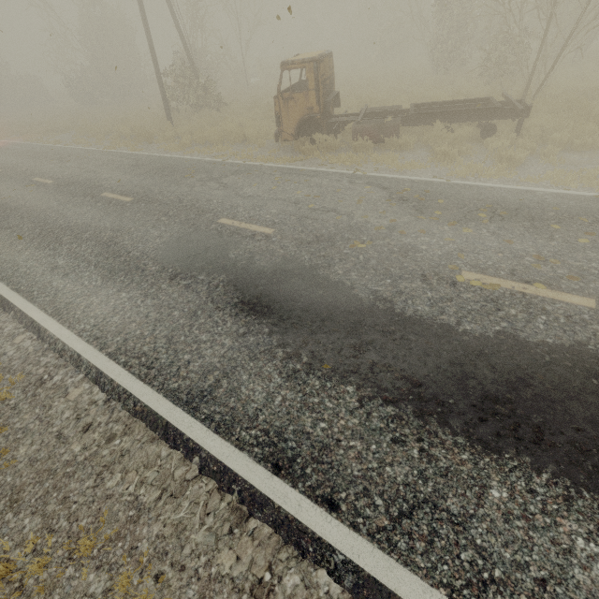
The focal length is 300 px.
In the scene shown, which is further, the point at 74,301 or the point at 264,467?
the point at 74,301

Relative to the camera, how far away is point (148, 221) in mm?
7176

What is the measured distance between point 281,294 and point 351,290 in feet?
3.48

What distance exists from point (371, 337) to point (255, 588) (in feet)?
8.54

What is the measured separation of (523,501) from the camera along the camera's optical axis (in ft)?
7.86

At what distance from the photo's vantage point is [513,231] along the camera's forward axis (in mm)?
5031

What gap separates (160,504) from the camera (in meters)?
2.90

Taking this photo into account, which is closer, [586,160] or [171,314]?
[171,314]

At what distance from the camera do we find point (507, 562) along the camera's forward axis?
85.5 inches

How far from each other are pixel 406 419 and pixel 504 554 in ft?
3.68

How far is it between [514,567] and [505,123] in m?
12.1

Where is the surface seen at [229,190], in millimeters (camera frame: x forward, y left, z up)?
(8023, 1868, 2921)

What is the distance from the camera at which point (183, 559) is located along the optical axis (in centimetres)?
257

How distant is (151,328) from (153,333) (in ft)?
0.42

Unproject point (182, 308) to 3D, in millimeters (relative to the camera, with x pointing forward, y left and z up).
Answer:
(4695, 1841, -139)

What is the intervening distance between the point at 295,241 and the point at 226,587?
4705 millimetres

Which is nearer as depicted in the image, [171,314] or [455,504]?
[455,504]

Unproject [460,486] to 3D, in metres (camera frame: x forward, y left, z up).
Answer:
(2.53, -1.36, -1.58)

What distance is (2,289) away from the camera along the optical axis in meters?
5.93

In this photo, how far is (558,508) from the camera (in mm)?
2332

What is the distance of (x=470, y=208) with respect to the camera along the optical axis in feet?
19.1

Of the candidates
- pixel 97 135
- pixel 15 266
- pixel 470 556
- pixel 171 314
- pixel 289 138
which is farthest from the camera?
pixel 97 135

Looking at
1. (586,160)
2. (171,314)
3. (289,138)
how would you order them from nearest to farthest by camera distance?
1. (171,314)
2. (586,160)
3. (289,138)
